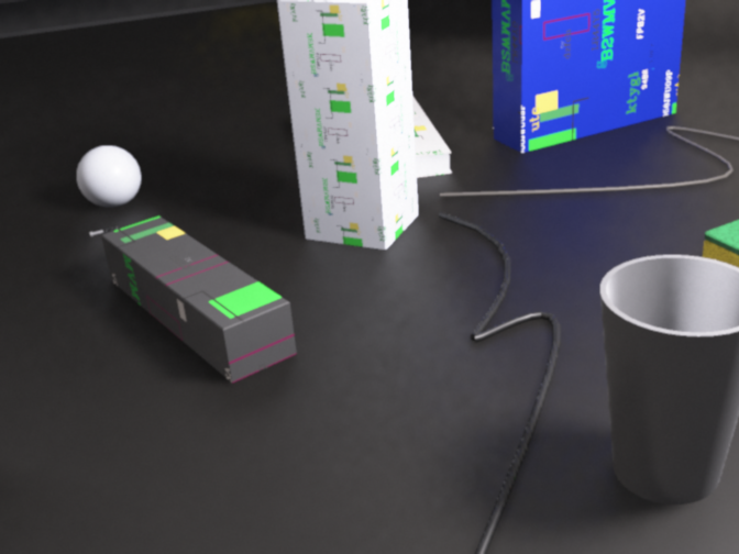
<question>Give the depth of the cup at 676,372 relative to the camera.</question>
<answer>0.421 m</answer>
<question>Give the depth of the box at 201,298 relative to the camera.</question>
<answer>0.616 m</answer>
<question>Give the depth of the ball at 108,176 relative to the camera.</question>
<answer>0.838 m</answer>
<question>Give the depth of the surface at 484,87 relative to the camera.</question>
<answer>1.128 m</answer>
<question>Give the depth of the surface at 520,514 relative to the camera.</question>
<answer>0.472 m</answer>
<question>Give the depth of the surface at 252,508 relative to the camera.</question>
<answer>0.493 m</answer>
